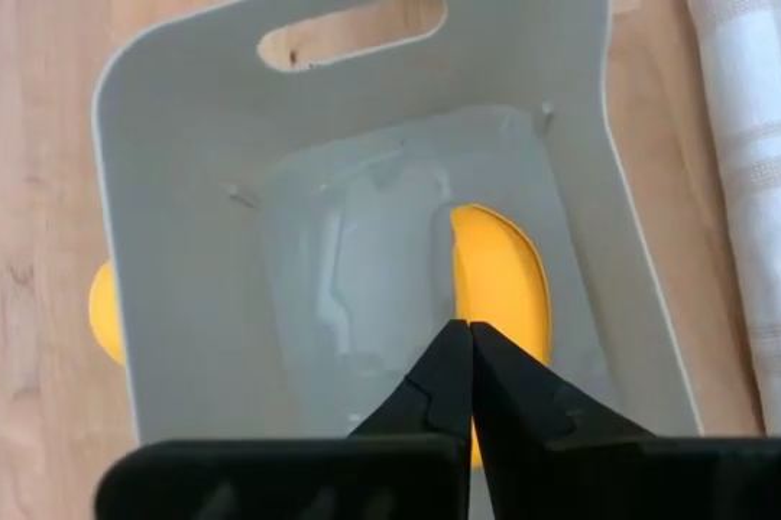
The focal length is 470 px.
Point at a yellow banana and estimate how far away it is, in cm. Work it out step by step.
Pixel: (506, 282)
Endpoints: (453, 287), (547, 283)
Apparent size = √((547 − 453)² + (287 − 283)²) = 94 px
Physical size ≈ 3.2 cm
Depth = focal length × physical size / apparent size = 470 × 3.2 / 94 = 16.0 cm
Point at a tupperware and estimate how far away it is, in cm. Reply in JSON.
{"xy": [181, 217], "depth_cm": 14.6}
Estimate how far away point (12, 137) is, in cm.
21.1
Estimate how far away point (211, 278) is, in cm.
15.5
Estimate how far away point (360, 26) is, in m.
0.20
